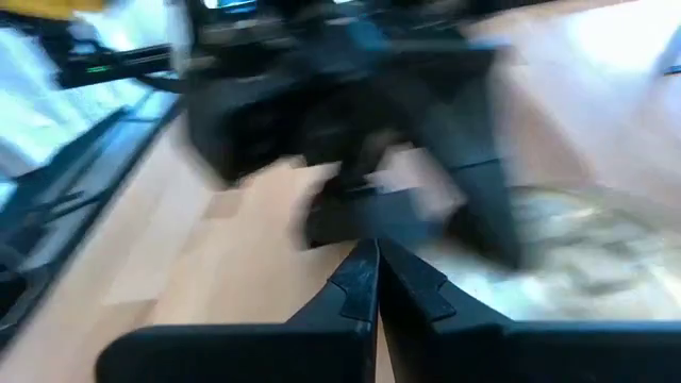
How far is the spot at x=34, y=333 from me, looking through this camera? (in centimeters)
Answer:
Approximately 22.8 centimeters.
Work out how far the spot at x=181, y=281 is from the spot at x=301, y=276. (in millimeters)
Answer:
Somewhere around 87 millimeters.
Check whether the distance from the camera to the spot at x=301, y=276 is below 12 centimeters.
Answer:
No
